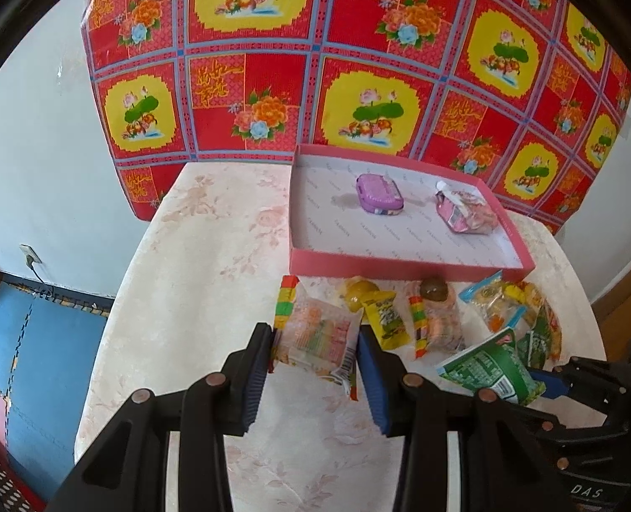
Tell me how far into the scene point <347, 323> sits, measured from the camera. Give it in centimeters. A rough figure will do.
Roughly 12 centimeters.
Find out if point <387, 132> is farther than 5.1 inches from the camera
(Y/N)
Y
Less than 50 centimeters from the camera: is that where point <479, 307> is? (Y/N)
Y
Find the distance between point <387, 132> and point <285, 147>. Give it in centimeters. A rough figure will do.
Straight line: 13 centimeters.
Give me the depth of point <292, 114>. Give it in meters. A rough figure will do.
Estimated at 0.27 meters.
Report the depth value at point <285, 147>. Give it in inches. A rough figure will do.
Estimated at 12 inches.
